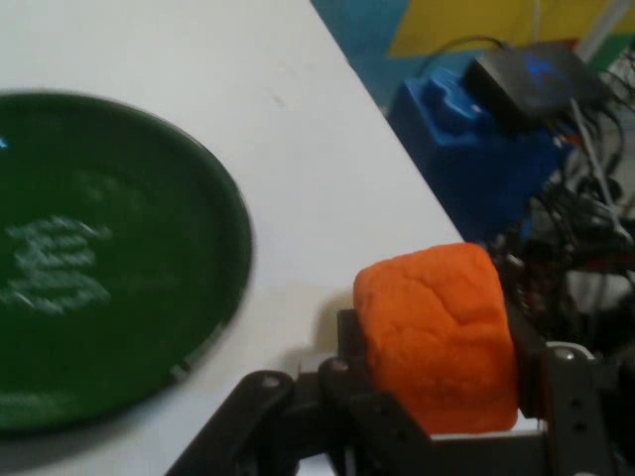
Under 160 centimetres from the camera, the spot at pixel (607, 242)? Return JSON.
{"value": true}
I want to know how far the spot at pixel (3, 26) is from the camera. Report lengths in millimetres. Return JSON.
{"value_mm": 442}
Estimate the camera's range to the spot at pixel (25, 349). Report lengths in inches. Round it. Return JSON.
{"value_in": 12}
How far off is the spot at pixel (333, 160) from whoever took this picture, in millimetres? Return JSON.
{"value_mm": 462}
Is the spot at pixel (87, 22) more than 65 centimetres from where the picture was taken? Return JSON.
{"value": false}
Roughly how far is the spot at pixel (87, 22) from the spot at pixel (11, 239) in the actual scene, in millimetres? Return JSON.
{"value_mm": 215}
